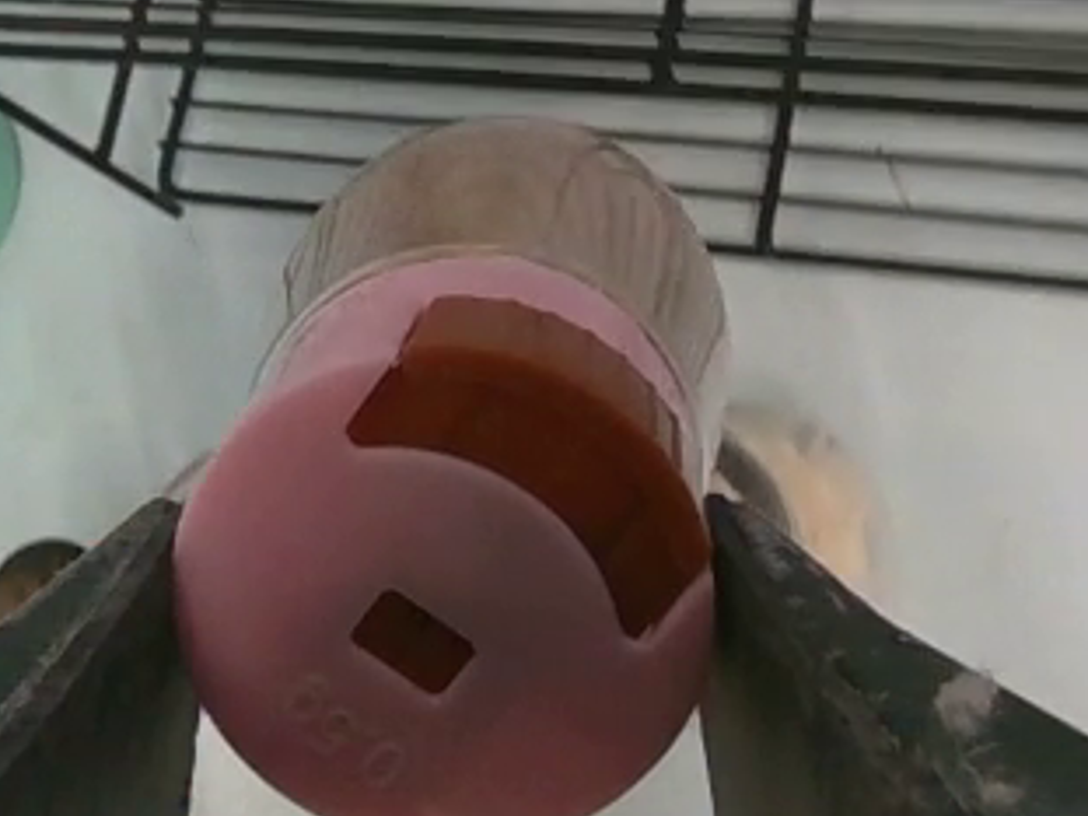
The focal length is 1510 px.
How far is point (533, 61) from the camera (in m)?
0.499
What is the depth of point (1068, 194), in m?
0.431
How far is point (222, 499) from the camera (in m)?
0.122
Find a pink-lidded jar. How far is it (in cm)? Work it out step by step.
Pixel: (439, 534)
Edge pixels: (207, 471), (697, 493)
Size in pixels = sqrt((697 - 207)**2 + (493 - 471)**2) = 490 px
Real size ~ 4.0 cm
Depth = focal length * real size / size in pixels = 1510 * 4.0 / 490 = 12.3 cm
